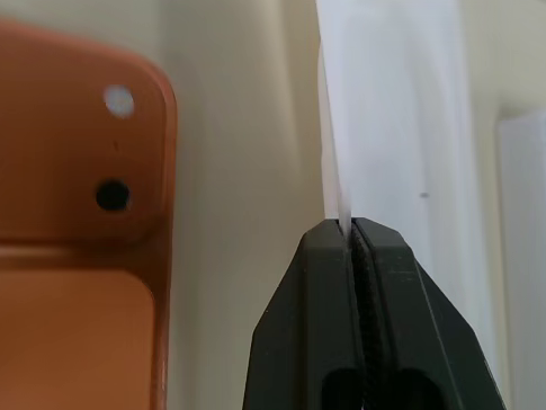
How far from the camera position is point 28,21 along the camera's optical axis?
0.333 feet

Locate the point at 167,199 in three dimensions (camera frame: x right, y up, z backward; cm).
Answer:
(-2.4, 0.1, -10.5)

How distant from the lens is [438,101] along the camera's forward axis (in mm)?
160

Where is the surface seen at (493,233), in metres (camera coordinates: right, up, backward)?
(0.095, -0.012, -0.185)

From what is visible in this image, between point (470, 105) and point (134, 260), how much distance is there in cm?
14.1

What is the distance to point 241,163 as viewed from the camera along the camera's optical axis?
0.403 feet

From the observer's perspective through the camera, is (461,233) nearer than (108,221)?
No

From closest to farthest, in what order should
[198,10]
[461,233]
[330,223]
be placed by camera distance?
[330,223], [198,10], [461,233]

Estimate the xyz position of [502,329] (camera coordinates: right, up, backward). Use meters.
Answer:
(0.098, -0.053, -0.183)

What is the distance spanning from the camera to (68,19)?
0.346 ft

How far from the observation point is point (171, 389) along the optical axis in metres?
0.106

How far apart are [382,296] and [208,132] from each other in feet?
0.232

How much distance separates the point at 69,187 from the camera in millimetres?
94

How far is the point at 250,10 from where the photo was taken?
132 millimetres

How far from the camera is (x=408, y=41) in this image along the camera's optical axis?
6.05 inches

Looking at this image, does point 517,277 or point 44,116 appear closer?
point 44,116

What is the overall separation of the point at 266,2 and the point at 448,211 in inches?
3.82

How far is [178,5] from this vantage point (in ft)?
0.392

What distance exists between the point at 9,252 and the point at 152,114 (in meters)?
0.041

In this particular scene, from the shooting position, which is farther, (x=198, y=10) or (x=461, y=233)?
(x=461, y=233)

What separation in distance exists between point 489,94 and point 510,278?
3.19 inches

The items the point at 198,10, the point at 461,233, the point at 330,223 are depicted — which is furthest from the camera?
the point at 461,233
